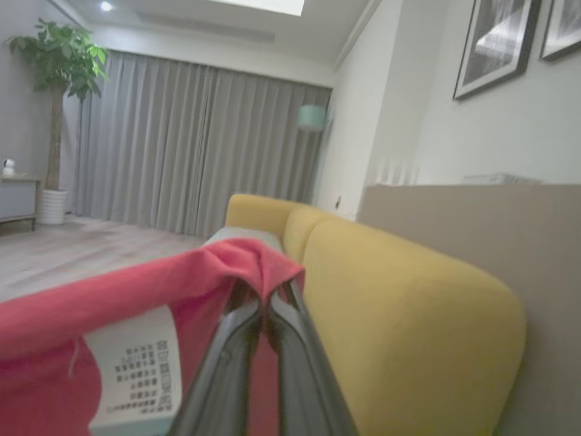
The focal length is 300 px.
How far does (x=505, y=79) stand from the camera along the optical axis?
1.291m

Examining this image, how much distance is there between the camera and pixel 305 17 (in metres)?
2.998

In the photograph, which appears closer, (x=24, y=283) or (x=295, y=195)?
(x=24, y=283)

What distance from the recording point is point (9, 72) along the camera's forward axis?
2.427 m

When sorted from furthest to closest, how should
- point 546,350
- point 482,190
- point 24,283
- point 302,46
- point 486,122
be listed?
point 302,46
point 24,283
point 486,122
point 482,190
point 546,350

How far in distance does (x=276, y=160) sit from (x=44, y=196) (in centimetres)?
258.9

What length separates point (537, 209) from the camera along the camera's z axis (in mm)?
706

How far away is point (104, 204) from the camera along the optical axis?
3678 millimetres

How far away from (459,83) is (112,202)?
3.808 meters

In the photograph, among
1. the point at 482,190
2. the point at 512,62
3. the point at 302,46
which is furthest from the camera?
the point at 302,46

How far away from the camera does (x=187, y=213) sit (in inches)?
149.02

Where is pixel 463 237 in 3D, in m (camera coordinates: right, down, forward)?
(0.511, 0.058, 0.927)

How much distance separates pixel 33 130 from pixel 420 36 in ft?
11.355

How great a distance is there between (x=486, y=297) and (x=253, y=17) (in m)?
3.450

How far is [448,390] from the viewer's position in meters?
0.597

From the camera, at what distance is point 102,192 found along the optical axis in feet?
12.025

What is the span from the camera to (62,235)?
103.03 inches

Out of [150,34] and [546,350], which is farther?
[150,34]

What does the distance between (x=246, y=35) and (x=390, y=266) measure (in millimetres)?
3636

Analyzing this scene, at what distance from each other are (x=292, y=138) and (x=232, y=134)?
0.756m

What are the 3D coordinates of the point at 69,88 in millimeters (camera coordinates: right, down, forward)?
(-2304, -1369, 2971)

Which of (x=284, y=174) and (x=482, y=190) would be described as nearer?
(x=482, y=190)

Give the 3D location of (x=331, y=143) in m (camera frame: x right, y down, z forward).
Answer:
(0.417, -0.762, 3.182)
